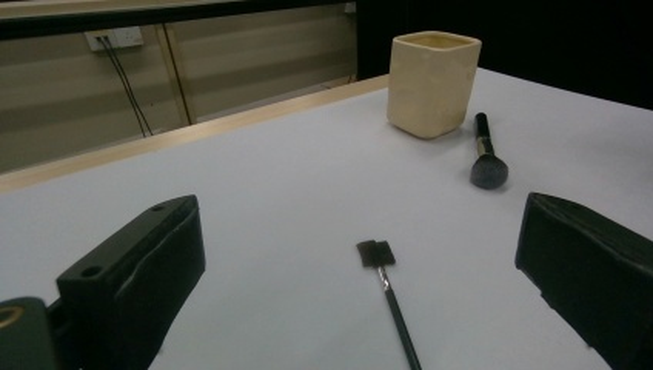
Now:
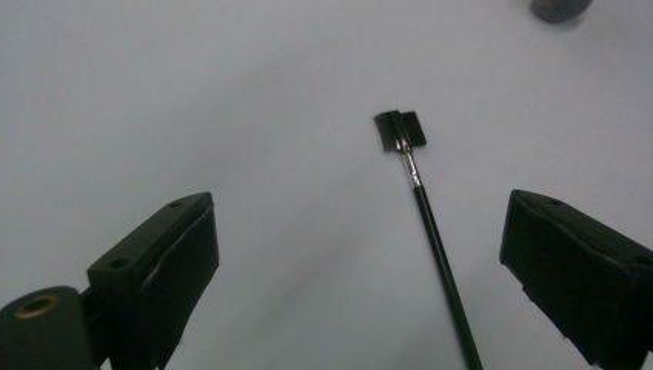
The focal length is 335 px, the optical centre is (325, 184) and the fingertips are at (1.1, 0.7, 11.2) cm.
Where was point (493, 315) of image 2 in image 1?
out of view
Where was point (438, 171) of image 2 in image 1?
[405, 283]
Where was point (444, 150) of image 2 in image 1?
[410, 270]
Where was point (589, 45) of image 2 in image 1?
[514, 201]
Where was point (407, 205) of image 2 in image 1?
[379, 305]
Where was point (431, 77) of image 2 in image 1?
[400, 221]
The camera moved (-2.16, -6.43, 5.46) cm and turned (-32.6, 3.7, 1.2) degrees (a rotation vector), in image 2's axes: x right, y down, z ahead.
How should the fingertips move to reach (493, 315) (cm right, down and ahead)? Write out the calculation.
In image 1: out of view, so can't triangulate
Estimated depth ≈ 15.7 cm
Right of the camera = (x - centre x) · depth / focal length = (493 - 325) · 15.7 / 335 = 7.9 cm
Down from the camera = (y - centre y) · depth / focal length = (315 - 184) · 15.7 / 335 = 6.1 cm
From the fingertips = (right, down, depth) - fingertips = (7.9, 6.1, 15.7) - (1.1, 0.7, 11.2) = (6.8, 5.4, 4.5) cm
Between the fingers? no
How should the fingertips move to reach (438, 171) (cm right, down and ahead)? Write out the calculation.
In image 1: (405, 283)
Lens distortion: small
With the camera's turn undone = (405, 283) rotated by (32.6, -3.7, -1.2) degrees = (382, 86)
Disparity in y = 86 - 171 = -85 px
Pixels from centre = 86 - 184 = -98 px
Depth = (focal length · move down - pixels from centre · move ahead) / disparity = (335 · (-6.43) - (-98) · 5.46) / (-85) = (-2154.05 - (-535.08)) / (-85) = -1618.97 / (-85) = 19.0 cm
Right of the camera = (x - centre x) · depth / focal length = (438 - 325) · 19.0 / 335 = 6.4 cm
Down from the camera = (y - centre y) · depth / focal length = (171 - 184) · 19.0 / 335 = -0.7 cm
From the fingertips = (right, down, depth) - fingertips = (6.4, -0.7, 19.0) - (1.1, 0.7, 11.2) = (5.3, -1.4, 7.8) cm
Between the fingers? no
